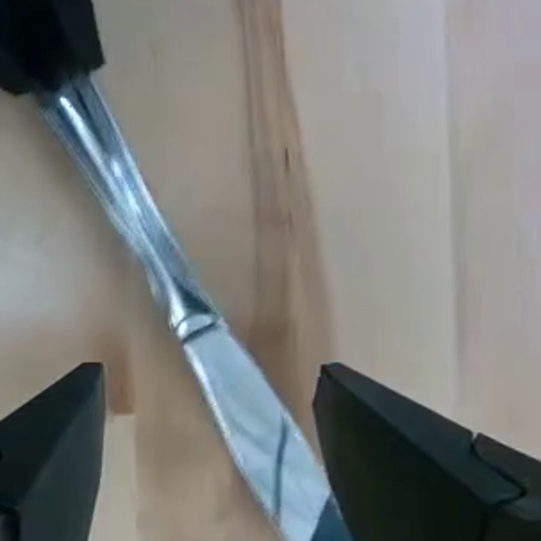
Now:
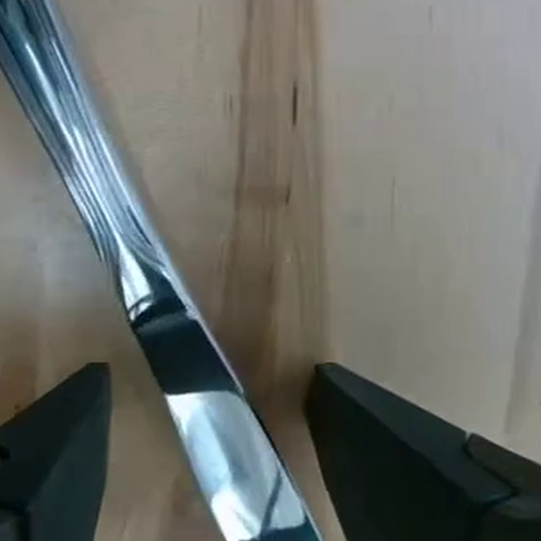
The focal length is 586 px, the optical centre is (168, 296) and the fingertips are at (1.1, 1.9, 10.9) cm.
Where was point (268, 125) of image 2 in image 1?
[271, 175]
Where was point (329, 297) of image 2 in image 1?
[324, 301]
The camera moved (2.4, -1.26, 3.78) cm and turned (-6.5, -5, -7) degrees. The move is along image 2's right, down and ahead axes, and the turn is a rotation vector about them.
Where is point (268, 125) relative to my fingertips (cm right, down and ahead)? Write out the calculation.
Match in image 1: (271, 175)
Lens distortion: small
Corrected for the turn = (271, 175) rotated by (6.5, 5, 7) degrees = (348, 118)
Disparity in x = 348 - 268 = 80 px
Pixels from centre = 348 - 168 = 180 px
Depth = (focal length * move right - pixels from centre * move ahead) / disparity = (586 * 2.4 - 180 * 3.78) / 80 = (1406.4 - 680.4) / 80 = 726 / 80 = 9.1 cm
Right of the camera = (x - centre x) * depth / focal length = (268 - 168) * 9.1 / 586 = 1.6 cm
Down from the camera = (y - centre y) * depth / focal length = (125 - 296) * 9.1 / 586 = -2.7 cm
From the fingertips = (right, down, depth) - fingertips = (1.6, -2.7, 9.1) - (1.1, 1.9, 10.9) = (0.5, -4.6, -1.8) cm
If I closed now, would that point be between the fingertips? no
